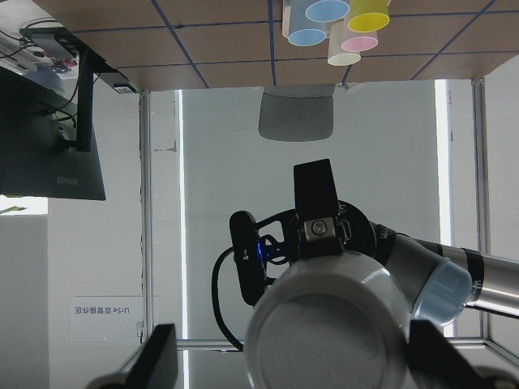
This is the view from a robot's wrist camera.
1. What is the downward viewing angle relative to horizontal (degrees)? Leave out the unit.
1
